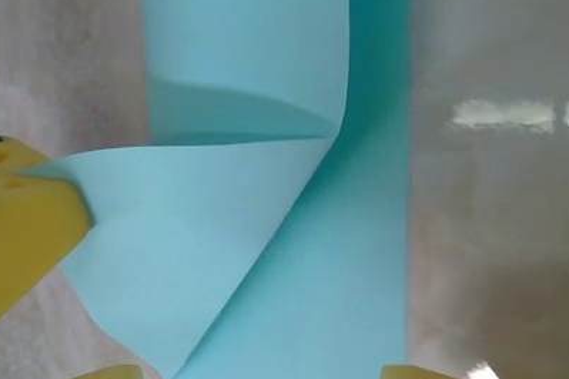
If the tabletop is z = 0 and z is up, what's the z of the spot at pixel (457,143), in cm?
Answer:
0.0
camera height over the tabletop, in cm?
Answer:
8.3
